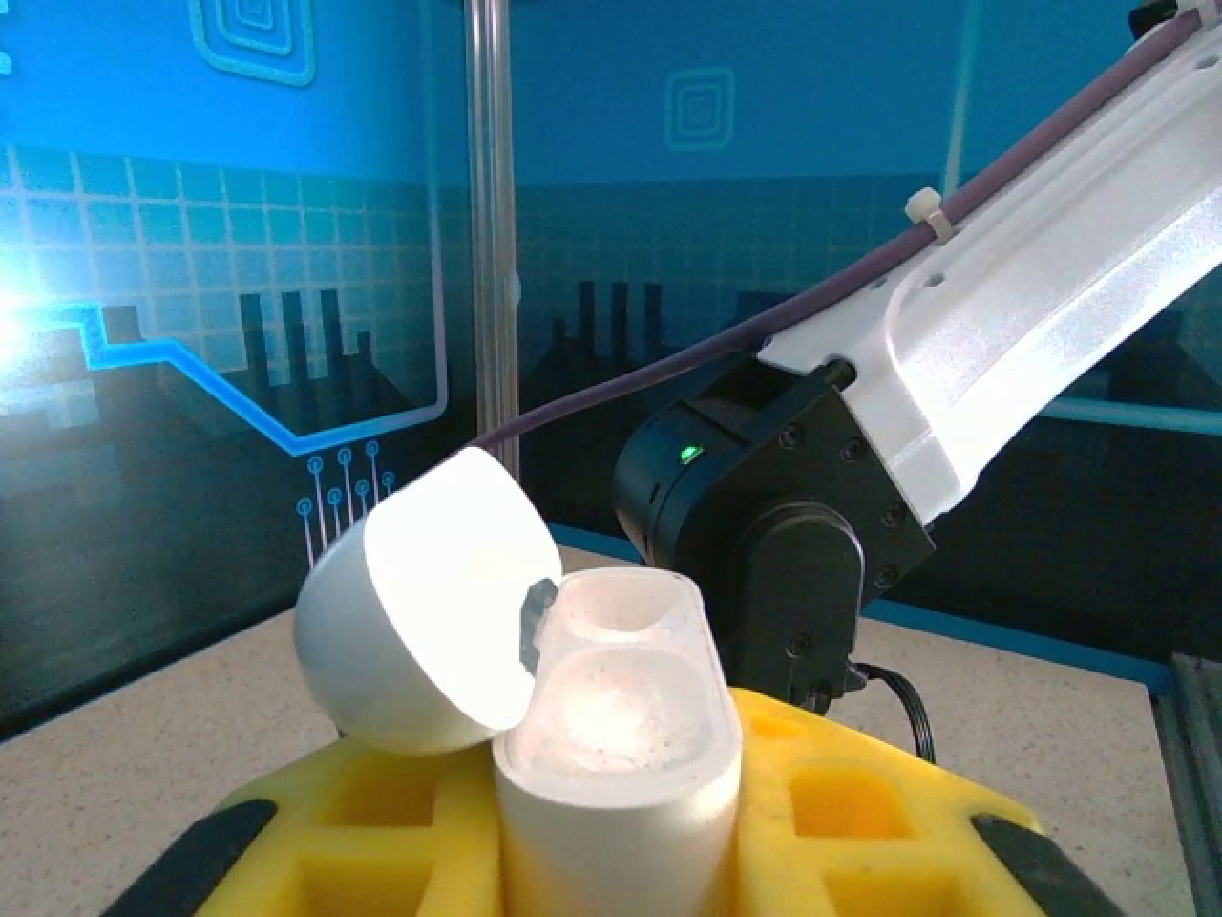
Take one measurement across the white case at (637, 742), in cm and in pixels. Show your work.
Real span ≈ 2.1 cm
Edge pixels: (493, 742), (741, 742)
Span in pixels = 741 − 493 = 248 px
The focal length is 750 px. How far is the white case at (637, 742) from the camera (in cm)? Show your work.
Depth = focal length × real span / span in pixels = 750 × 2.1 / 248 = 6.4 cm
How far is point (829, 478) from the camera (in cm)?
18.6
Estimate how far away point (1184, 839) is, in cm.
44.4
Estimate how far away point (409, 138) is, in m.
0.788
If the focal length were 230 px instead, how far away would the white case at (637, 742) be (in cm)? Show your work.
Depth = focal length × real span / span in pixels = 230 × 2.1 / 248 = 1.9 cm
